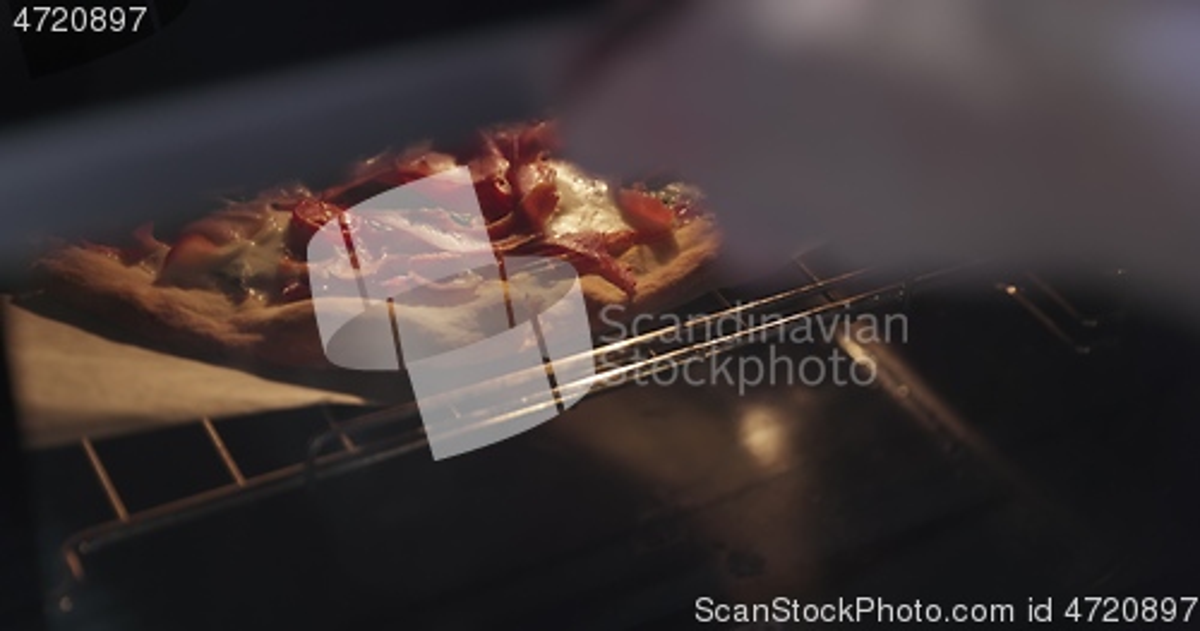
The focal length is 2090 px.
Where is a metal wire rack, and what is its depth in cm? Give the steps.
Position in the image: (411, 435)
Edge pixels: (66, 543), (958, 269)
Apparent size = √((958 − 66)² + (543 − 269)²) = 933 px
Real size ≈ 38.8 cm
Depth = focal length × real size / apparent size = 2090 × 38.8 / 933 = 86.9 cm
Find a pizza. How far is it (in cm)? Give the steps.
Position in the image: (277, 279)
Edge pixels: (46, 293), (709, 217)
Apparent size = √((709 − 46)² + (293 − 217)²) = 667 px
Real size ≈ 28.7 cm
Depth = focal length × real size / apparent size = 2090 × 28.7 / 667 = 89.9 cm
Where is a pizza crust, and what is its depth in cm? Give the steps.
Position in the image: (298, 322)
Edge pixels: (49, 293), (706, 284)
Apparent size = √((706 − 49)² + (293 − 284)²) = 657 px
Real size ≈ 27.2 cm
Depth = focal length × real size / apparent size = 2090 × 27.2 / 657 = 86.5 cm
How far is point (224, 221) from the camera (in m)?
0.902
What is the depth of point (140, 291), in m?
0.867
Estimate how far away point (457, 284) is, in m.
0.880
